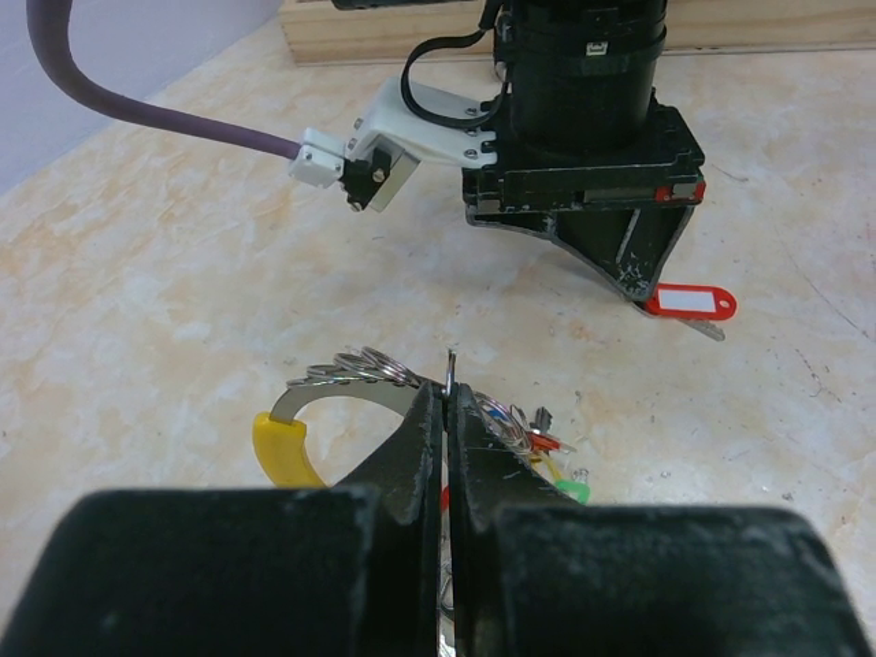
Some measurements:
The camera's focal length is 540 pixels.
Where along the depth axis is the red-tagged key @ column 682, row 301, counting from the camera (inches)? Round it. 12 in
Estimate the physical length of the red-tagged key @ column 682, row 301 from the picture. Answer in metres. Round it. 0.05 m
